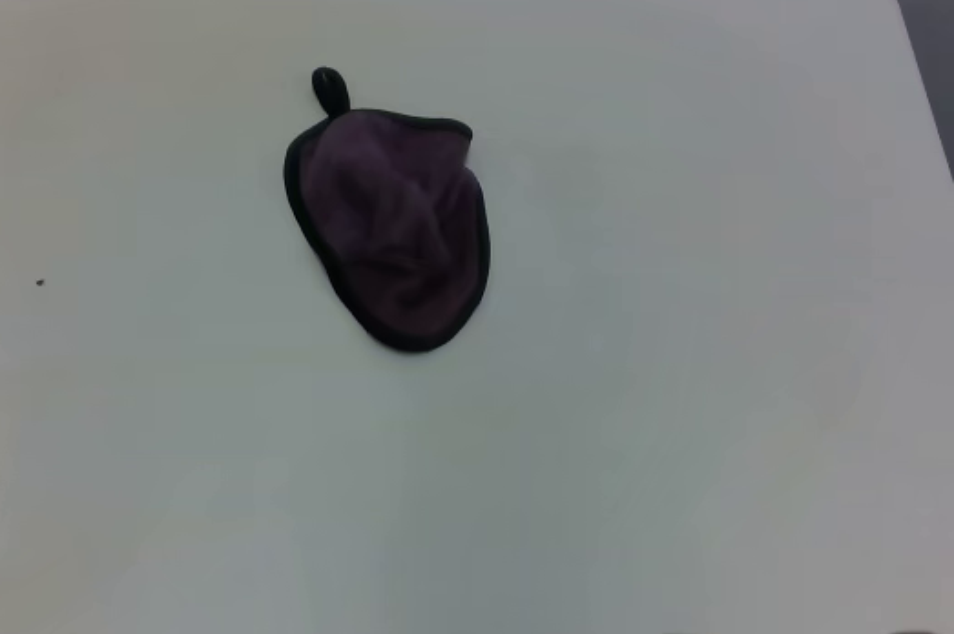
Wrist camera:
Can the hand, opened 31 cm, get around the small dark purple fuzzy rag at (x=380, y=184)? Answer: yes
